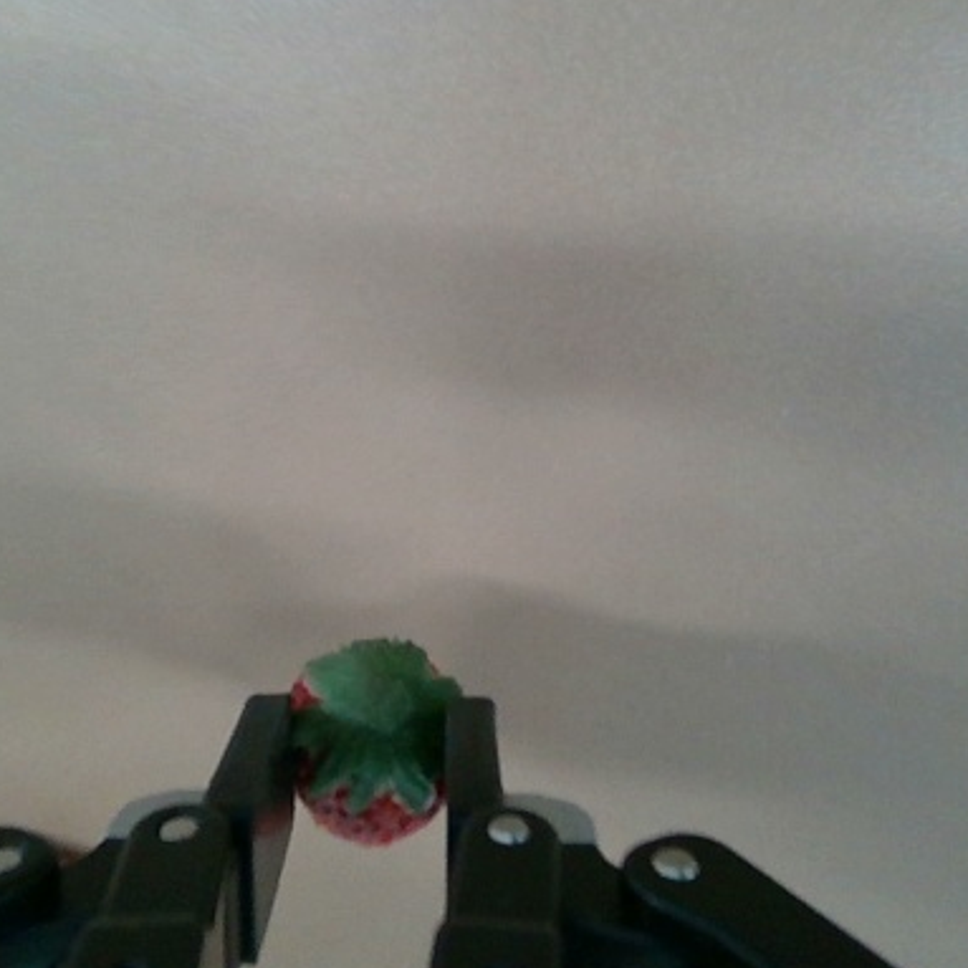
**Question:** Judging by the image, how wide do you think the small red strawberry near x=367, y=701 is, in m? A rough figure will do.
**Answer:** 0.02 m.

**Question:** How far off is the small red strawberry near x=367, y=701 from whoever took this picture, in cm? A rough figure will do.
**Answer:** 14 cm.

